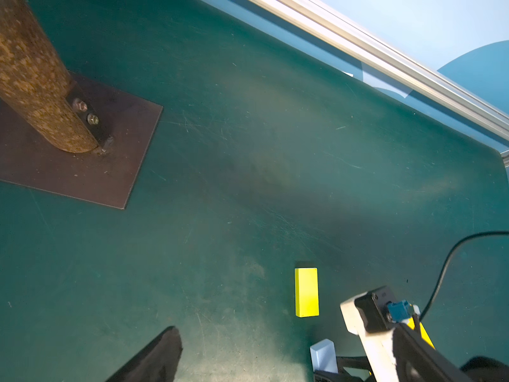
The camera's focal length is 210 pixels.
Are my fingertips within 20 inches of the light blue block located at 322,350? Answer in JSON.
=> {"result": true}
I need the offset from my fingertips to the dark base plate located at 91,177 along my own left/right, up/down and forward/back axes. Give it in inches. Answer in JSON. Count left and up and forward as positive.
=> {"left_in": 8.7, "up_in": 0.1, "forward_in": 6.5}
What forward advance puts the fingertips level with the orange-yellow block located at 305,275? Give it in inches. Answer in JSON.
=> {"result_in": 6.1}
